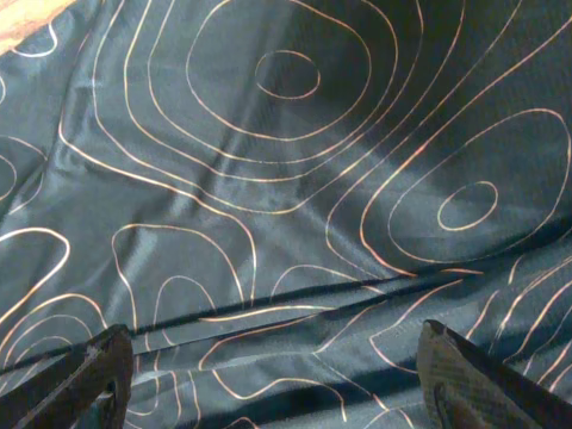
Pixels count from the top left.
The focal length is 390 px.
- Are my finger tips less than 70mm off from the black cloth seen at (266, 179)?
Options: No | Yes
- No
